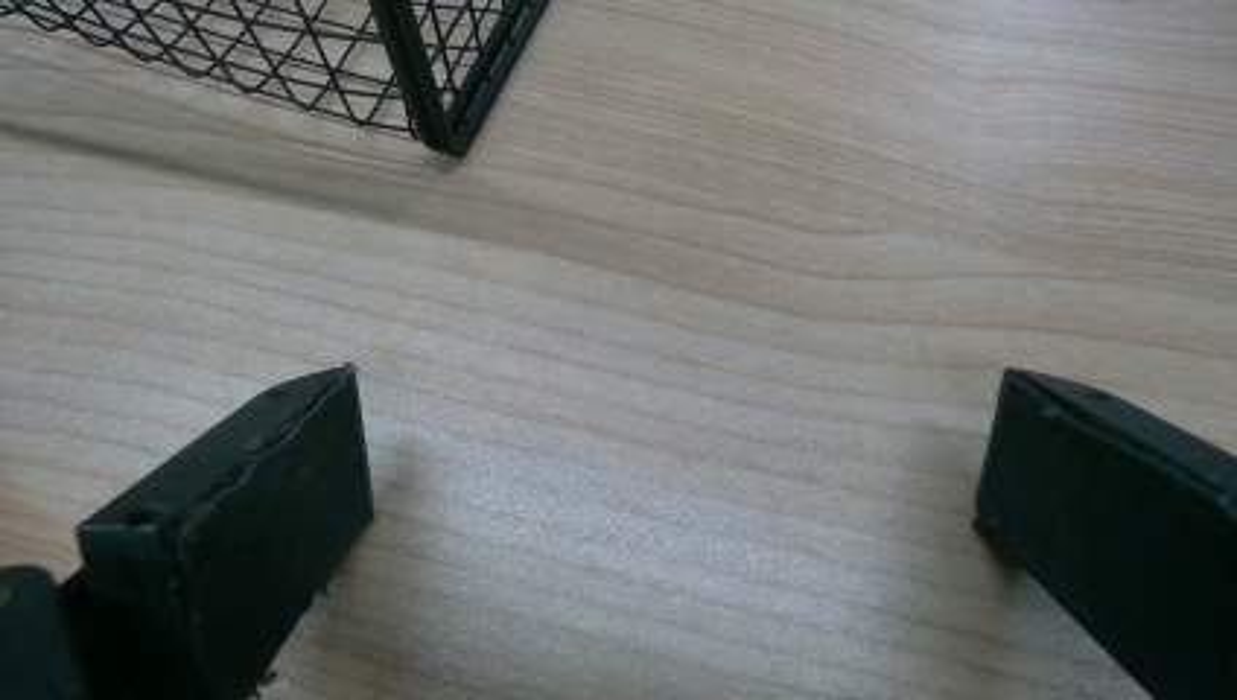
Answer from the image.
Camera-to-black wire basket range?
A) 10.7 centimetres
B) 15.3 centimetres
A
